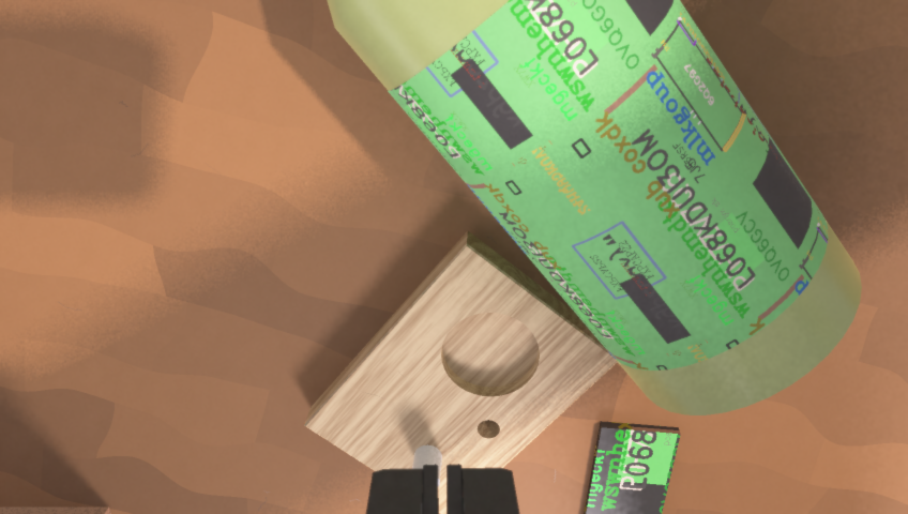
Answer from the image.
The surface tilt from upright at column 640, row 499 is 90°.
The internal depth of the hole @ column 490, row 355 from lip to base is 0.5 cm.
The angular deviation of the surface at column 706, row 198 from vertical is 70°.
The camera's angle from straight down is 25°.
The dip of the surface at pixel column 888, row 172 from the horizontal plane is 0°.
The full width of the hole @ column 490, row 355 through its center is 2.8 cm.
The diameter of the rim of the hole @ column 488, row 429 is 0.7 cm.
